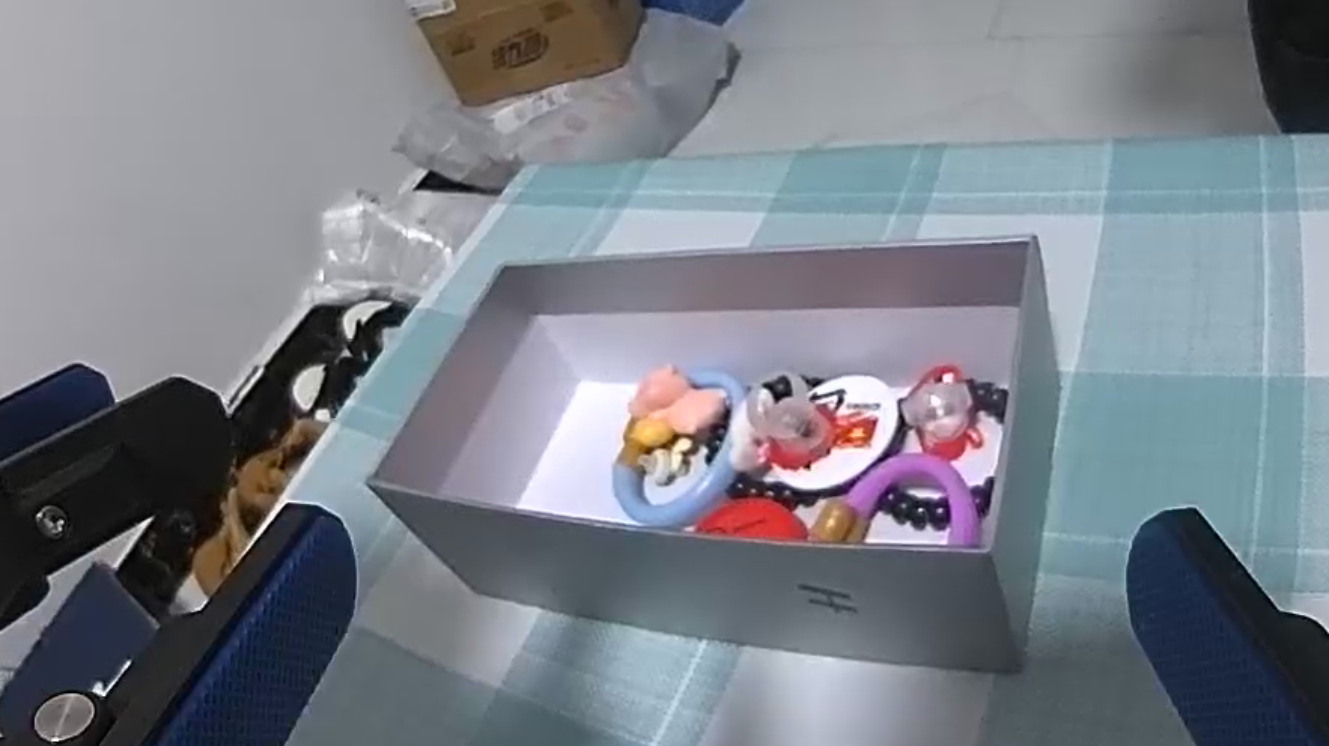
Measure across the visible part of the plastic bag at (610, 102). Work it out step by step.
Real size ≈ 45.6 cm
Endpoints: (442, 175), (734, 49)
Size in pixels = √((734 − 442)² + (175 − 49)²) = 318 px
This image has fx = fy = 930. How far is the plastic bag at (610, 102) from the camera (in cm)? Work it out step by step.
Distance from the camera = focal length × real size ÷ size in pixels = 930 × 45.6 ÷ 318 = 133.4 cm
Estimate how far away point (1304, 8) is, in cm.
41.3
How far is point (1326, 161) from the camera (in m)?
0.30
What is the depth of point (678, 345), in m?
0.31
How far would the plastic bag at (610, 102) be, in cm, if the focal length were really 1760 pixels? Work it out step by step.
Distance from the camera = focal length × real size ÷ size in pixels = 1760 × 45.6 ÷ 318 = 252.4 cm
